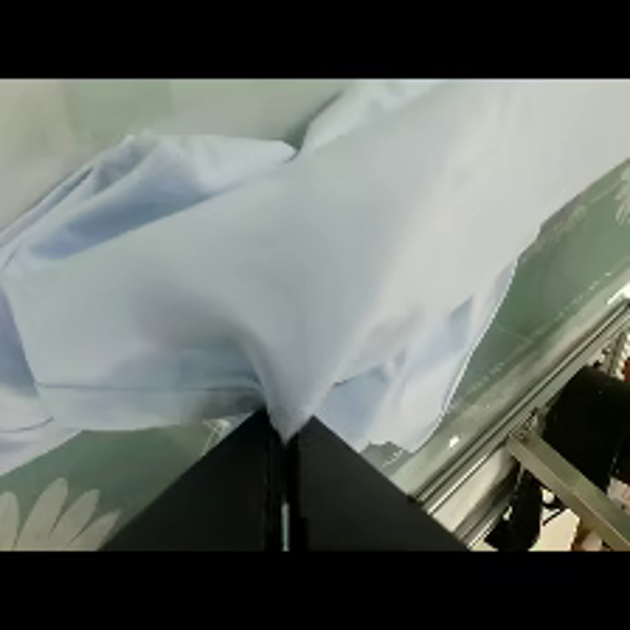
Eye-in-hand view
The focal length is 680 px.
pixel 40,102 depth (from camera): 0.199 m
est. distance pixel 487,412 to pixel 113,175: 0.442 m
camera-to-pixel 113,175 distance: 0.227 m
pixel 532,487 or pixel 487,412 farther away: Pixel 532,487
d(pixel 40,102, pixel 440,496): 0.461 m
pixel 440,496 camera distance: 0.561 m
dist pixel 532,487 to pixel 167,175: 0.563 m
